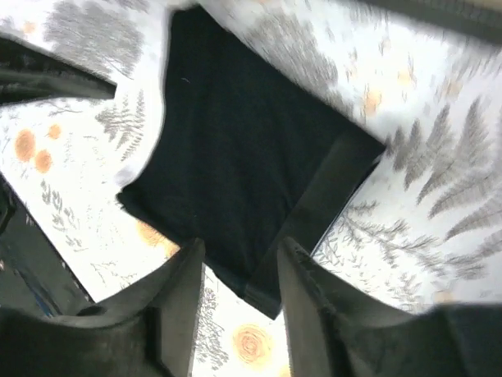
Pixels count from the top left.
Q: Operator question: is the floral table cover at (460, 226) on the right of the gripper? Write 1 for yes and 0 for no.
A: 1
Q: how much further does the gripper need to advance to be level with the floral table cover
[centimetres]
A: 5.8 centimeters
